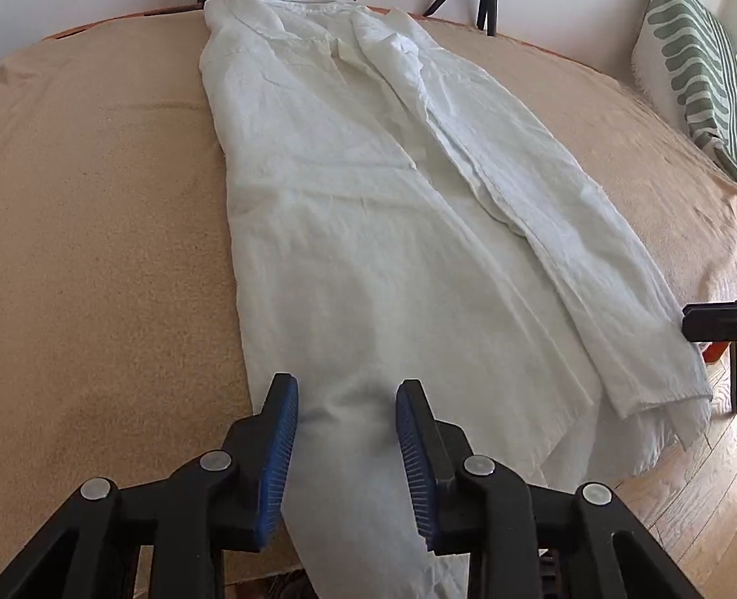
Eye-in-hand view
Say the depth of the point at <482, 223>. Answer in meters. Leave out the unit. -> 0.196
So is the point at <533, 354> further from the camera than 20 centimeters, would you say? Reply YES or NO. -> NO
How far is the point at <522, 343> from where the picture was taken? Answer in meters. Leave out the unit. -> 0.151
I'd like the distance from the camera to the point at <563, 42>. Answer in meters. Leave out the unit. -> 0.714
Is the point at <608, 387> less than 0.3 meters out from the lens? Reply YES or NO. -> YES
